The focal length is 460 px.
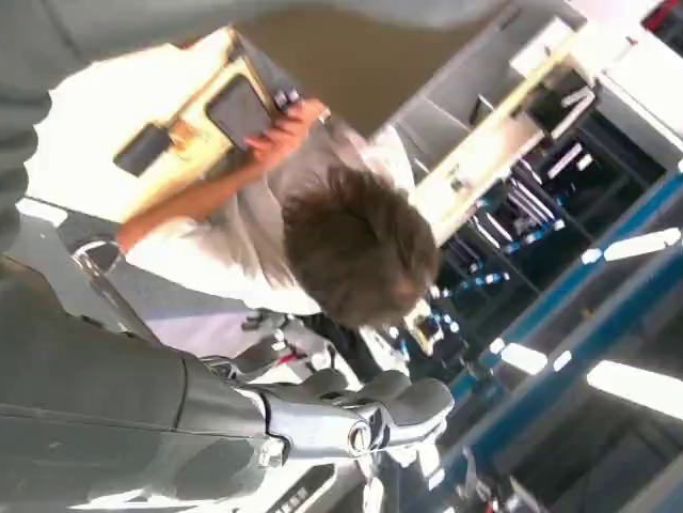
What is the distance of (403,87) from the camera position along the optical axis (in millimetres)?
428

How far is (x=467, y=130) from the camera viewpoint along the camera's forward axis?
2.392 metres

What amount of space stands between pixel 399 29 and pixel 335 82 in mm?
81

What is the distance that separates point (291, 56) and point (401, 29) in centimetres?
11.4

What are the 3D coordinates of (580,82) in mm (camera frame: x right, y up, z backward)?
(1289, 938, -2512)

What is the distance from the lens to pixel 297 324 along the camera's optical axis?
2.003 meters

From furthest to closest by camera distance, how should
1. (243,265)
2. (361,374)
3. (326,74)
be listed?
(361,374) → (243,265) → (326,74)

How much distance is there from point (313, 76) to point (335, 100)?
41 mm

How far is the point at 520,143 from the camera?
2632mm

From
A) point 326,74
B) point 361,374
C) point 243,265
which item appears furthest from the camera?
point 361,374

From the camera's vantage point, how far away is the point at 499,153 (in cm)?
264.0

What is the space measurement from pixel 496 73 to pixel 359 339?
57.66 inches

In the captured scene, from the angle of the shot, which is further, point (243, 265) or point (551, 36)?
point (551, 36)

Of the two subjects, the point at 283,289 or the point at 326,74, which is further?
the point at 283,289

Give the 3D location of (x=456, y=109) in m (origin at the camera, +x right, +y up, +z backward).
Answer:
(0.580, 0.743, -2.352)

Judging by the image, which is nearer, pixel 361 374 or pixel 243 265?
pixel 243 265

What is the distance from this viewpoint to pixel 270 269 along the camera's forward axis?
2.452 ft

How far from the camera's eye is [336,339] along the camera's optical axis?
200.7 cm

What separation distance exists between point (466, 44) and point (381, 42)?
0.082 meters

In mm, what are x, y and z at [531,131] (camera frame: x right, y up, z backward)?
(1072, 700, -2619)

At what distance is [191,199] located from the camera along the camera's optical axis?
0.697 m

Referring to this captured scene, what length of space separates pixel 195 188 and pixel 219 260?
12.0 centimetres

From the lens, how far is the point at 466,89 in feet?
7.624
